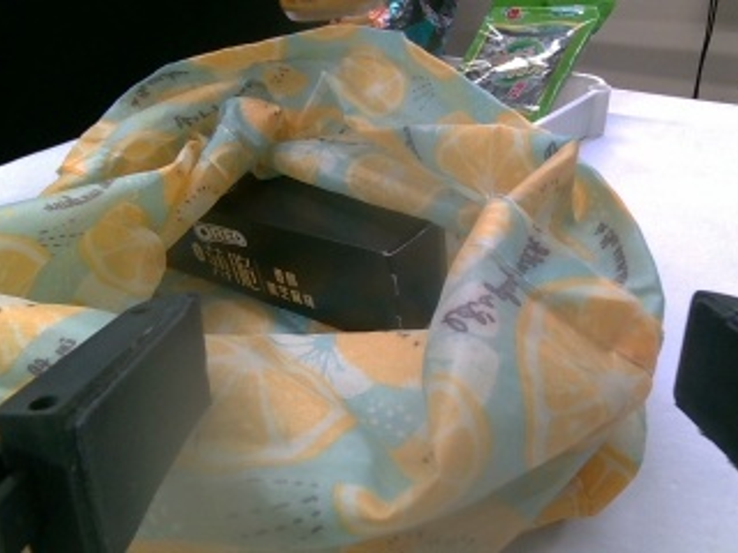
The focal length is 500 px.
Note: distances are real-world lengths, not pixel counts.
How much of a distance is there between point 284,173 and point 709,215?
0.798 feet

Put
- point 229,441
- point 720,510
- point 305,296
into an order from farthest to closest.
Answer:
point 305,296, point 720,510, point 229,441

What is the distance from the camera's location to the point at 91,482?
0.193 feet

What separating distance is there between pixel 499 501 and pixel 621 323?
2.03 inches

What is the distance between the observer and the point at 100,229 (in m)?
0.206

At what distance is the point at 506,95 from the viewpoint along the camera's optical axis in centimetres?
40.5

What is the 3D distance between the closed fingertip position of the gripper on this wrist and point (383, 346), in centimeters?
1.5

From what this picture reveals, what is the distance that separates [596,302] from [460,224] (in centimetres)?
10.2

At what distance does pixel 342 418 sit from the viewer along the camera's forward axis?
0.111m

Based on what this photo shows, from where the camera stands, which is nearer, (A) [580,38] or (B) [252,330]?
(B) [252,330]

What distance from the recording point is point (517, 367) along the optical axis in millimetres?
102

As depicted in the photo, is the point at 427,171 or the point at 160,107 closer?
the point at 427,171

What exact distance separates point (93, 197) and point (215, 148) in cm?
5.5

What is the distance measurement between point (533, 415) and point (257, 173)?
0.669 feet

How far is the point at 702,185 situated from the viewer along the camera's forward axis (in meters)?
0.309

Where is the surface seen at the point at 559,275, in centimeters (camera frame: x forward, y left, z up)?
(10.0, -3.9, 0.0)

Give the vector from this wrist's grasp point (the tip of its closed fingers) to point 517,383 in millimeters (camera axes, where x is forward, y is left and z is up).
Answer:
(-12, -16, -15)

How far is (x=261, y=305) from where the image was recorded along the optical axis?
0.269m

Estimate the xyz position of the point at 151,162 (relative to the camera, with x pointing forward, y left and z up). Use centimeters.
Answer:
(23.8, 10.1, 5.3)

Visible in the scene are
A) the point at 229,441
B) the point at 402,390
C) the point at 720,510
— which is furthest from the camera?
the point at 720,510

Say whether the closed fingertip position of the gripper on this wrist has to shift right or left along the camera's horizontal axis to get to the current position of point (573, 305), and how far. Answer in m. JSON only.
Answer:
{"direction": "right", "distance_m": 0.028}

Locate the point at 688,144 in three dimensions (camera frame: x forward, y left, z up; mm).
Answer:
(356, -236, 98)

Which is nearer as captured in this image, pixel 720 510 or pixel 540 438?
pixel 540 438

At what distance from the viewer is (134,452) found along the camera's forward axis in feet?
0.224

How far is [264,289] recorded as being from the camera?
0.860 feet

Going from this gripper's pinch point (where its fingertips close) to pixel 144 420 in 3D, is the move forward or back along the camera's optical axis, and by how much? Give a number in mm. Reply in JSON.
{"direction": "back", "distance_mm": 41}

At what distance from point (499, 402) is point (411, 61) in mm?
169
